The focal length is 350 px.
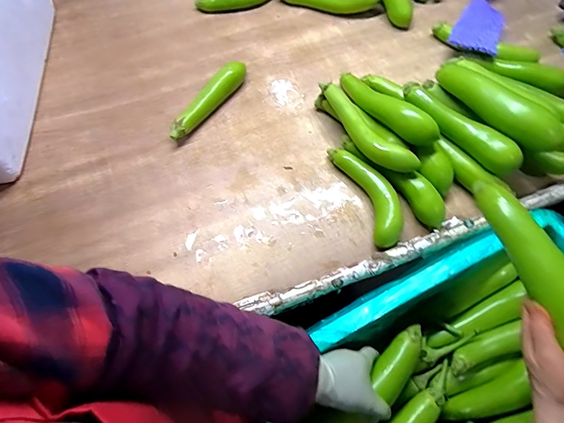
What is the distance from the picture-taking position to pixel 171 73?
2.568ft

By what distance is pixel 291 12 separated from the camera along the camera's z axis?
33.89 inches

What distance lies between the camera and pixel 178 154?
0.681 m

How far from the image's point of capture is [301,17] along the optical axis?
0.855 metres

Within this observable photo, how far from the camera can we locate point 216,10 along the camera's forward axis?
2.821 ft

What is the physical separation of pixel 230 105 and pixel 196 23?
28.3 cm

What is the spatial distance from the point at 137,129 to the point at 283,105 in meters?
0.302

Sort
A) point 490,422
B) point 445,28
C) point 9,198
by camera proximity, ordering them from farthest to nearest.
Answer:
point 445,28, point 9,198, point 490,422

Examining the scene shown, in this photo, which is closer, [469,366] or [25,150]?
[469,366]

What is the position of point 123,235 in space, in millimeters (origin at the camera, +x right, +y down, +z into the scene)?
(-274, 40, 600)

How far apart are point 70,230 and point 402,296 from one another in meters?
0.555

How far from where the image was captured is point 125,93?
29.50 inches

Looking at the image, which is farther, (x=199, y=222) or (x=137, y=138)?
(x=137, y=138)

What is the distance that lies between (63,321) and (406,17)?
887mm

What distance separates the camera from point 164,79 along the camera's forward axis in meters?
0.771

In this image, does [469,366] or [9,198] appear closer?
[469,366]

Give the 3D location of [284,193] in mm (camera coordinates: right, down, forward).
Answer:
(3, -34, 643)

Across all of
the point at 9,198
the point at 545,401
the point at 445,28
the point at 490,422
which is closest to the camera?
the point at 545,401

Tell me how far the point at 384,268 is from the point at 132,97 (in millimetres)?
616

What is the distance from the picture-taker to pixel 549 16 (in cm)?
85.0

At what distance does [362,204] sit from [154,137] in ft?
1.387

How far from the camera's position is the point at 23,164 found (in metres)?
0.665

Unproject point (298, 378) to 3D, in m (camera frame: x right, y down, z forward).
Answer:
(0.017, 0.177, 0.378)
